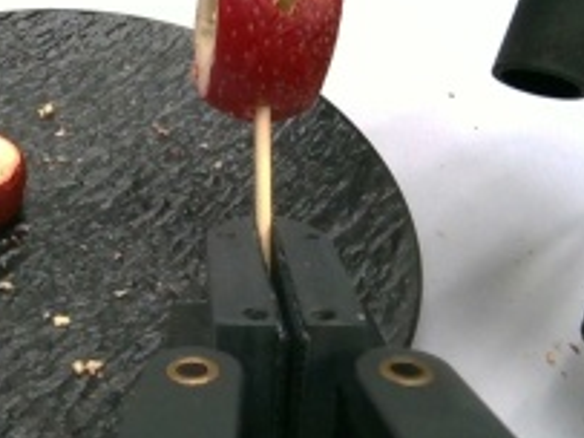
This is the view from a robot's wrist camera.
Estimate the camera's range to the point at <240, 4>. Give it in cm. approx. 8.2 cm
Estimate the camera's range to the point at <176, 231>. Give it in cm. approx. 20.8 cm
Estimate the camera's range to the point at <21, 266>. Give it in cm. approx. 17.8 cm
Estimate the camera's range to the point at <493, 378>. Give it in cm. approx. 21.8 cm
